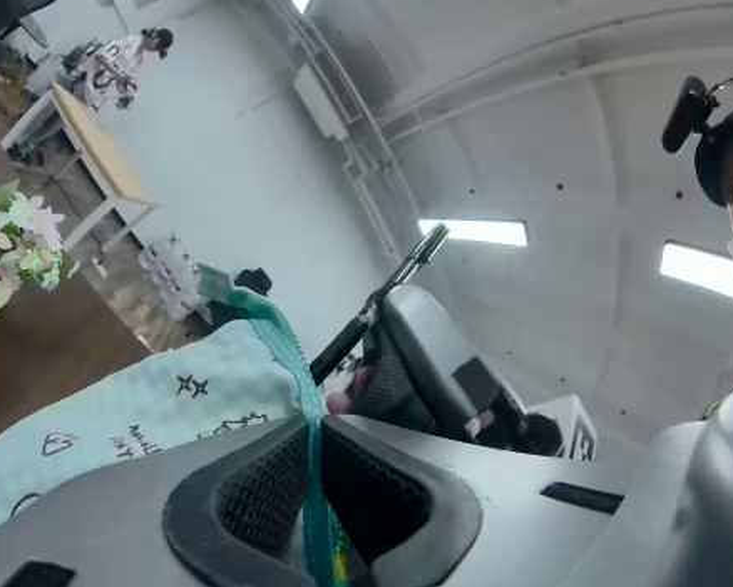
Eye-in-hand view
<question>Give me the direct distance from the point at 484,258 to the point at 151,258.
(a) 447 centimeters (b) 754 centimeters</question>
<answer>a</answer>
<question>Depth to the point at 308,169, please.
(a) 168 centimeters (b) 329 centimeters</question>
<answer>b</answer>
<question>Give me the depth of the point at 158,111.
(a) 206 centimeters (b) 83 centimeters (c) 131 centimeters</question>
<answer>a</answer>
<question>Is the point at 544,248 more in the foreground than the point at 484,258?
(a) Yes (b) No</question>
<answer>a</answer>
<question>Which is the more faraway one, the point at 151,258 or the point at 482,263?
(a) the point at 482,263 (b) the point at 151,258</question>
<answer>a</answer>
